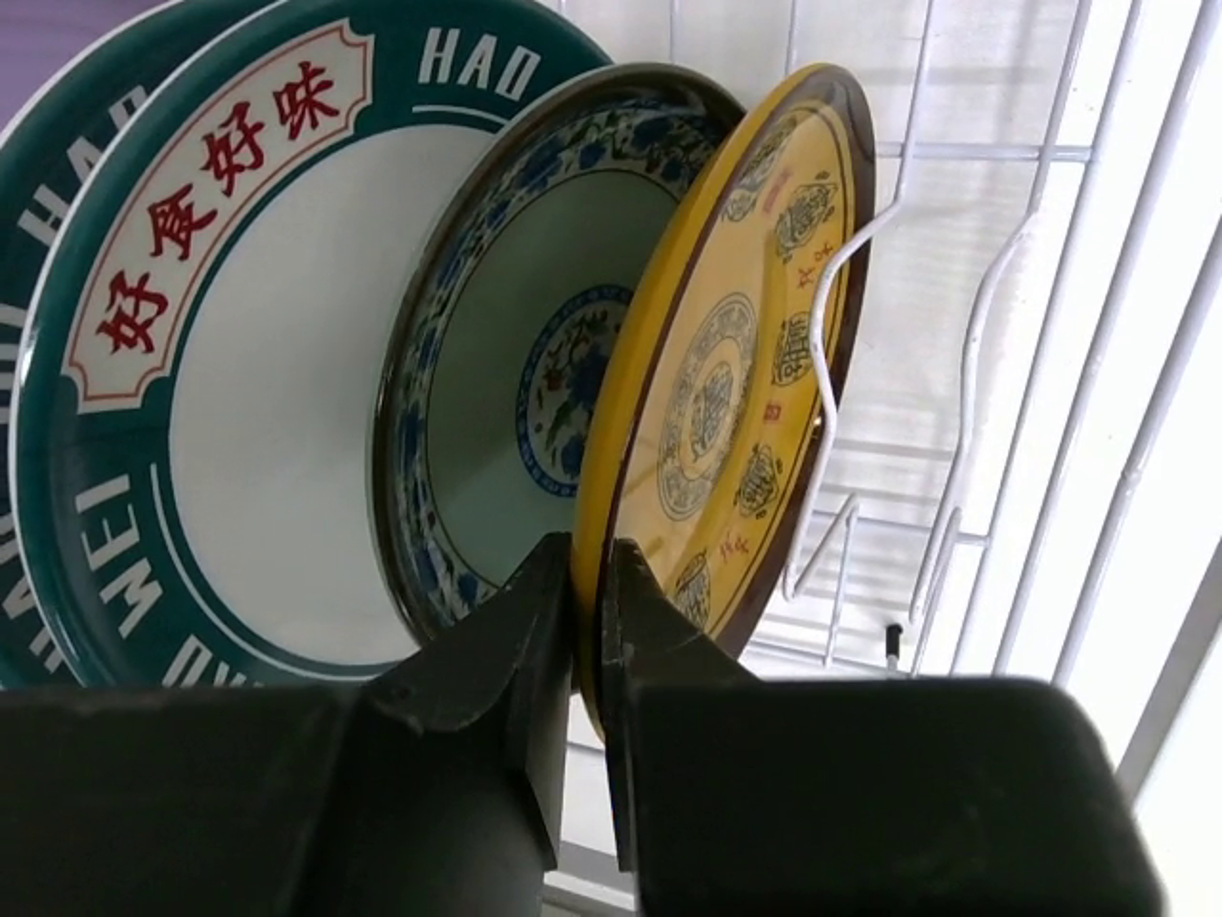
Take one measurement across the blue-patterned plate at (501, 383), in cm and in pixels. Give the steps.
True size: about 11.2 cm
Edges: (401, 618), (631, 66)
Apparent size = sqrt((631 - 401)^2 + (618 - 66)^2) = 598 px
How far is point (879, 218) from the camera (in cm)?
20.0
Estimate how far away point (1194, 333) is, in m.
0.204
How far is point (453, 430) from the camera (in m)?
0.153
